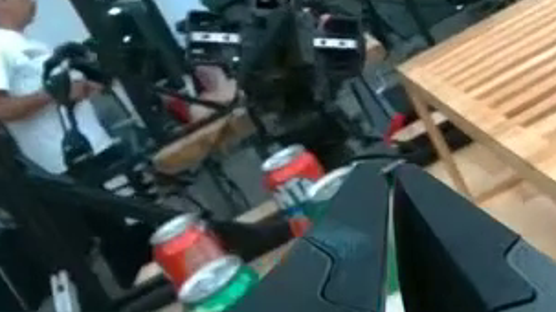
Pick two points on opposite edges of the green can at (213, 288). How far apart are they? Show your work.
Physical span ≈ 5.9 cm
Edge pixels: (184, 308), (246, 267)
Span in pixels = √((246 − 184)² + (308 − 267)²) = 74 px
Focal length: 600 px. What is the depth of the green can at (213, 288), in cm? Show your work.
Depth = focal length × physical span ÷ span in pixels = 600 × 5.9 ÷ 74 = 47.8 cm
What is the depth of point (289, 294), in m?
0.06
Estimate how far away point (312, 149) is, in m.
0.77
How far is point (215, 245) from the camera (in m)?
0.65
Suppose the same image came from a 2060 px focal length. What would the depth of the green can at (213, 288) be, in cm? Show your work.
Depth = focal length × physical span ÷ span in pixels = 2060 × 5.9 ÷ 74 = 164.2 cm
